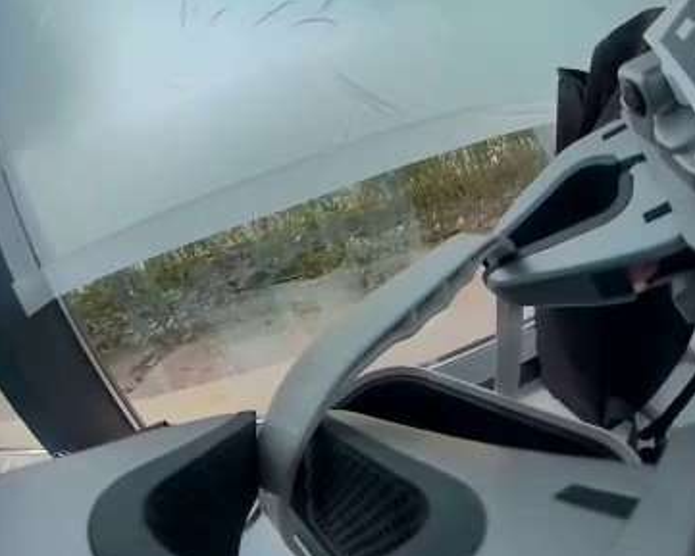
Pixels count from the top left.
At what distance from the camera does point (x=482, y=116) appear? No need to be exact.
Answer:
366 millimeters
How far does point (x=493, y=81) lie from the point of view of this shot? No need to be exact.
Answer:
354 millimeters
the depth at point (x=472, y=52)? No need to be exact.
Answer:
334 millimeters
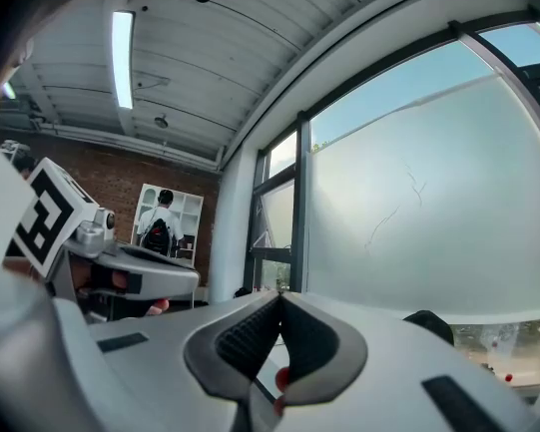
At what distance from the camera does point (x=268, y=155) appear? No need to be exact.
Answer:
2147 millimeters
How far does point (x=301, y=260) lie from the point of view of this shot? No need to be exact.
Answer:
1102 millimeters
the depth at point (x=346, y=125)? No need to be exact.
Answer:
1023 millimeters
